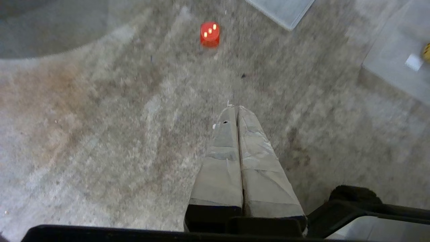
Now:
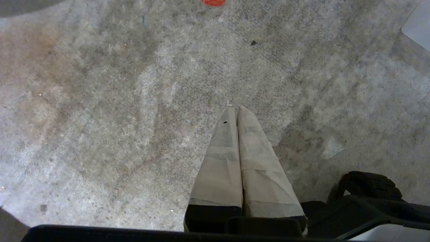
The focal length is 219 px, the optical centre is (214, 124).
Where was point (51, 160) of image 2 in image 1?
[57, 183]
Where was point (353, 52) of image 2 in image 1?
[327, 82]
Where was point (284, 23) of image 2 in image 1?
[268, 60]
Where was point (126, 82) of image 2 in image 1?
[134, 110]
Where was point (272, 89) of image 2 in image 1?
[262, 114]
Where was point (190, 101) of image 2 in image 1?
[190, 125]
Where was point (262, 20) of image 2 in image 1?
[250, 58]
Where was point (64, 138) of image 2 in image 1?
[73, 161]
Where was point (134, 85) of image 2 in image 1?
[141, 112]
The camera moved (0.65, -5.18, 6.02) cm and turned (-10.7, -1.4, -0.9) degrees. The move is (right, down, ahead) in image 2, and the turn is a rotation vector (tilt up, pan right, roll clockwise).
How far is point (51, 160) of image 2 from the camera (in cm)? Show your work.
Same point in image 1: (57, 183)
Lens distortion: small
Without the rotation = (57, 183) rotated by (10.7, 1.4, 0.9) degrees = (69, 138)
Parallax in y = 138 − 160 = -22 px
Pixels from centre = 138 − 124 = 14 px
Depth = (focal length × move down − pixels from centre × move ahead) / parallax = (219 × (-5.18) − 14 × 6.02) / (-22) = (-1134.42 − 84.28) / (-22) = -1218.7 / (-22) = 55.4 cm
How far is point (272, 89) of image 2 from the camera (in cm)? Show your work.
Same point in image 1: (262, 114)
Lens distortion: small
Without the rotation = (262, 114) rotated by (10.7, 1.4, 0.9) degrees = (269, 73)
Parallax in y = 73 − 89 = -16 px
Pixels from centre = 73 − 124 = -51 px
Depth = (focal length × move down − pixels from centre × move ahead) / parallax = (219 × (-5.18) − (-51) × 6.02) / (-16) = (-1134.42 − (-307.02)) / (-16) = -827.4 / (-16) = 51.7 cm
